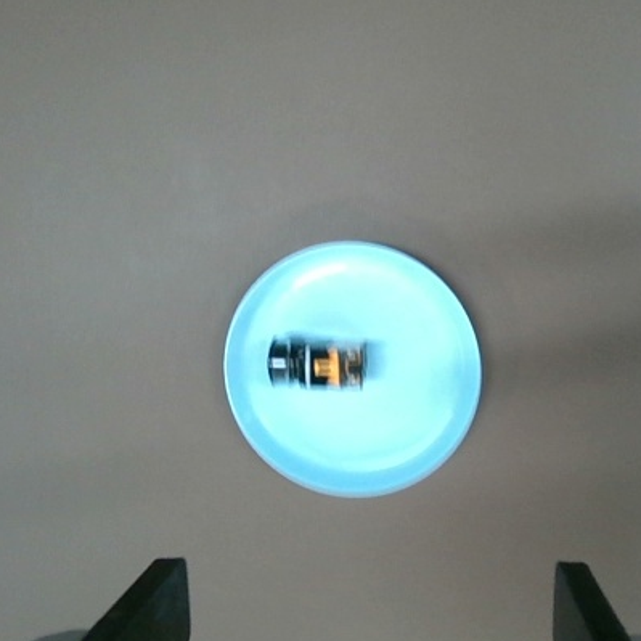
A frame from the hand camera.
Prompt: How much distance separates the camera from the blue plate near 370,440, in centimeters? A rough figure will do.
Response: 47

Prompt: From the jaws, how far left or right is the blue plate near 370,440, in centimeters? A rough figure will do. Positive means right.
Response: -2

